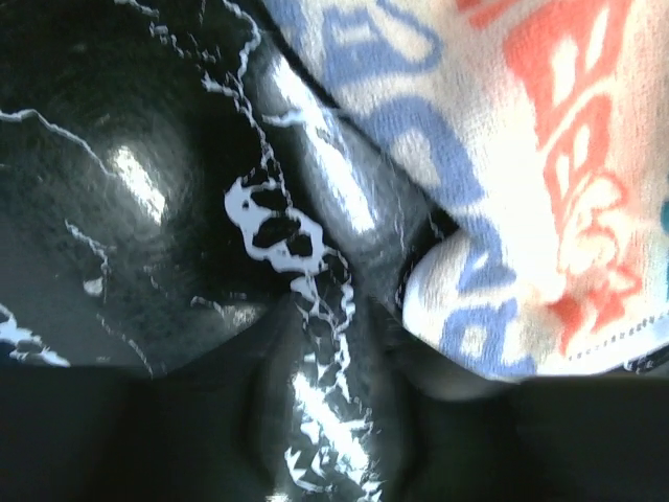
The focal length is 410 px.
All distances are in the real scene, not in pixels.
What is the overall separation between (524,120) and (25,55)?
0.429 feet

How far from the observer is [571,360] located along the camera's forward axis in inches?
6.97

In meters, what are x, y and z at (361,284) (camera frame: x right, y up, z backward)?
(0.010, -0.012, -0.158)

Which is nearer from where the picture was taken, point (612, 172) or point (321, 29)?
point (321, 29)

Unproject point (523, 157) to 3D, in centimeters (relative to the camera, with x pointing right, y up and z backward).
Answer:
(5.2, 2.7, -11.3)

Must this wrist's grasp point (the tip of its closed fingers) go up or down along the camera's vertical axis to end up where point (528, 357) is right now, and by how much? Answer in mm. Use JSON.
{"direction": "down", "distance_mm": 23}

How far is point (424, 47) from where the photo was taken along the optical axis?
110mm

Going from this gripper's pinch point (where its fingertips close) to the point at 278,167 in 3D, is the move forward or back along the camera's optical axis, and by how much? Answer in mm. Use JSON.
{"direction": "back", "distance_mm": 18}

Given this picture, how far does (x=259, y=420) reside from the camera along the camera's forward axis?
0.234 ft

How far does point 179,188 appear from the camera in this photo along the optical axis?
127 millimetres

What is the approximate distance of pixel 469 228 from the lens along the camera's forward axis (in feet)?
0.403

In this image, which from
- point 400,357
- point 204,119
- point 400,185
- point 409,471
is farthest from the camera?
point 400,185

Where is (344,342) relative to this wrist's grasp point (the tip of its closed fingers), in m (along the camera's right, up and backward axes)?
(0.005, -0.017, -0.019)

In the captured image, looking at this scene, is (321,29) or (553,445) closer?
(553,445)

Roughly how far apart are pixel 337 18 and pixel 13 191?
0.103 metres

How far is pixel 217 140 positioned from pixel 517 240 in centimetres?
9.9

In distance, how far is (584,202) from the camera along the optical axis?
159mm

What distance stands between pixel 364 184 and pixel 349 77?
45 mm

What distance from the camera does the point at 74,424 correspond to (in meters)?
0.032

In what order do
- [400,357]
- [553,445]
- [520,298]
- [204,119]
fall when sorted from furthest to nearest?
[520,298] > [204,119] > [400,357] > [553,445]

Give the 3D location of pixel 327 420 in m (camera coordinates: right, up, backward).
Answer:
(-0.004, -0.076, -0.185)

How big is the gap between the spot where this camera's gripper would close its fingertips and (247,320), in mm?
32

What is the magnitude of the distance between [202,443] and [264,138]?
0.096 meters

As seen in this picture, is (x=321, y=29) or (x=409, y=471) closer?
(x=409, y=471)

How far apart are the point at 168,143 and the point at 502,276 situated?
0.130 metres

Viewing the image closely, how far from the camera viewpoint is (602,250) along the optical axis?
175 mm

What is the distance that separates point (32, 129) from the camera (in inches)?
4.37
